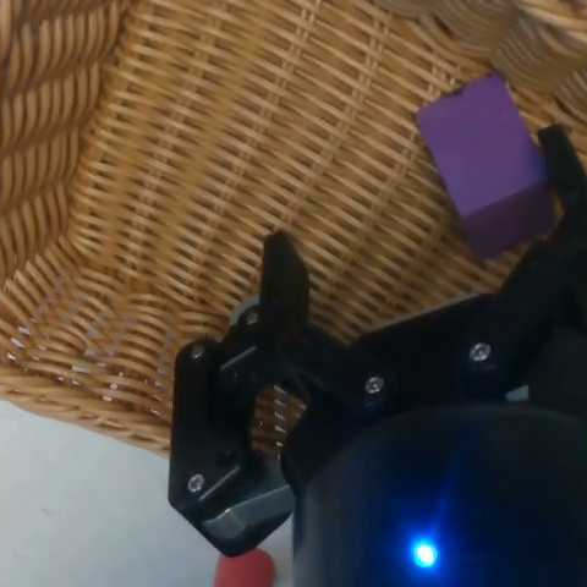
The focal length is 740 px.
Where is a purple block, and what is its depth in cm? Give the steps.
Location: (489, 159)
Opposite edges: (459, 92), (524, 241)
Span in pixels = √((524 - 459)² + (241 - 92)²) = 163 px
Actual span ≈ 5.4 cm
Distance = focal length × actual span / span in pixels = 740 × 5.4 / 163 = 24.5 cm
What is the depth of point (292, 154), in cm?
26.4
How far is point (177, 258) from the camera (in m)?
0.282
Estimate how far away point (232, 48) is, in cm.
24.8
